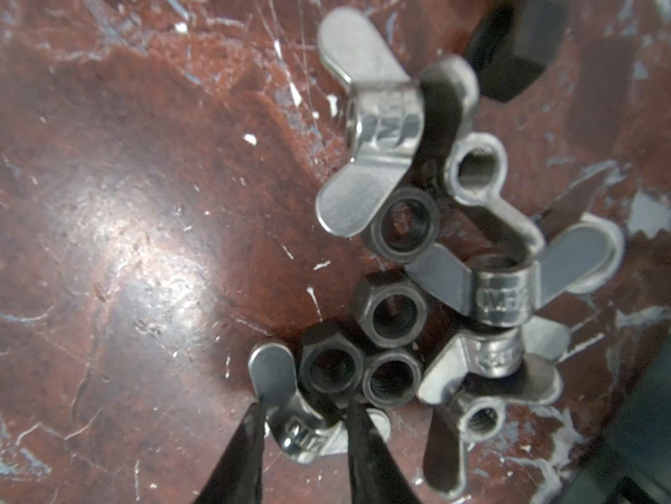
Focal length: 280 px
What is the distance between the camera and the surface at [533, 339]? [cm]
Maybe 10.5 centimeters.
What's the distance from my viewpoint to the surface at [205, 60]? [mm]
I'd say 74 millimeters.
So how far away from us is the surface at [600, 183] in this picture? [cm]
Around 10.8 centimeters.
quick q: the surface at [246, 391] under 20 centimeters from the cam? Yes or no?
yes
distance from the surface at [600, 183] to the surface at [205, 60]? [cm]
Looks like 13.2 centimeters.
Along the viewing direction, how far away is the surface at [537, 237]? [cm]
7.9 centimeters or so.
